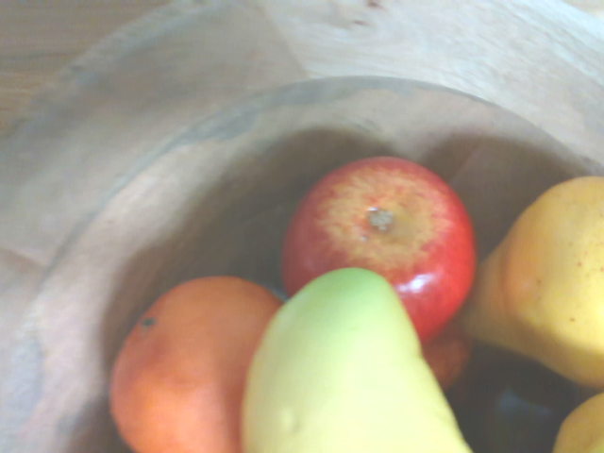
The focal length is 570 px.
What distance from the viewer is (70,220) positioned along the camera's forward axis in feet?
0.711

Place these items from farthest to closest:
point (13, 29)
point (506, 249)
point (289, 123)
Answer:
point (13, 29) > point (289, 123) > point (506, 249)

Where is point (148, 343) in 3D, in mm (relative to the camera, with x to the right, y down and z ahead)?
(-52, 39, 194)

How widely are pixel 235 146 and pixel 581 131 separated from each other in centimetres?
13.9

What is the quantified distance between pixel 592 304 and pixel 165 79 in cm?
16.3

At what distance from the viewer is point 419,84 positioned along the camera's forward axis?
9.15 inches

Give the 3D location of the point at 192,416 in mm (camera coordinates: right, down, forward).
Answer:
(-35, 60, 183)

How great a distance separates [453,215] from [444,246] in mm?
13

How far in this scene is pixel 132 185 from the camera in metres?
0.227

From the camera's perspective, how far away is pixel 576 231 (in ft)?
0.615

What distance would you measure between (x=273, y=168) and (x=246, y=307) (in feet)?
0.246

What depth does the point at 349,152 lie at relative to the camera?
0.826 ft

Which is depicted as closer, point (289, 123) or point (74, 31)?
point (289, 123)

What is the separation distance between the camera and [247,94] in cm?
22.6

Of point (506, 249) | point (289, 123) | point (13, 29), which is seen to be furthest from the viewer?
point (13, 29)

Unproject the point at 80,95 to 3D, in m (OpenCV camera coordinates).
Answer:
(-0.076, -0.045, 0.197)

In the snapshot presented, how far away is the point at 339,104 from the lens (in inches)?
9.37

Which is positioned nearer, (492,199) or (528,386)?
(528,386)

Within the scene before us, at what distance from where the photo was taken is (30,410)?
0.722 feet

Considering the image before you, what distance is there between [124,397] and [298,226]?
0.085 metres

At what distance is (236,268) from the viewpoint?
10.22 inches

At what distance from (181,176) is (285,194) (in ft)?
0.157
